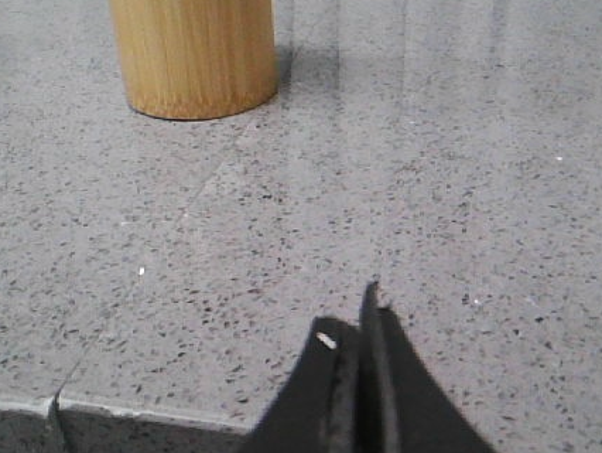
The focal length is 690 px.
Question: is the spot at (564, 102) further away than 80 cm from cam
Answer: no

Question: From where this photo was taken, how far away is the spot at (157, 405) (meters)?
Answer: 0.198 m

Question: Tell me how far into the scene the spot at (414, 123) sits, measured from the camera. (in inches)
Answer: 13.3 in

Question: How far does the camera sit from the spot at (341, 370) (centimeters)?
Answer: 9.5 cm

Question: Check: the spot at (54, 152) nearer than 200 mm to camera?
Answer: no

